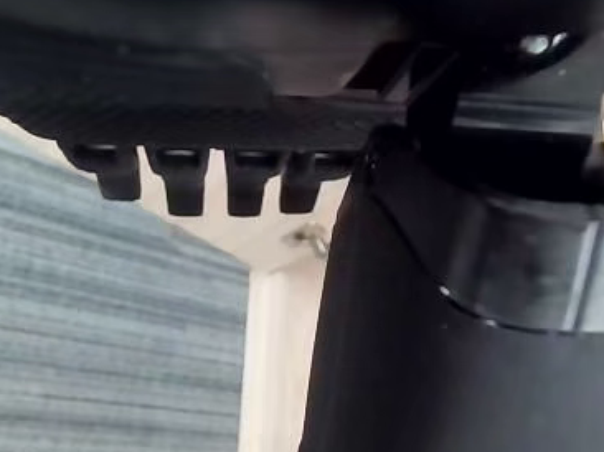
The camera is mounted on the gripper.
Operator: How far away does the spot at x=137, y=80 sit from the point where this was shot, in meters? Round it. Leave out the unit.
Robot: 0.06
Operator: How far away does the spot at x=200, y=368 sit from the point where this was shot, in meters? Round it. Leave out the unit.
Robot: 0.60
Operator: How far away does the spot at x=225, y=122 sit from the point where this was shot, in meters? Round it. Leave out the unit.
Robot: 0.10
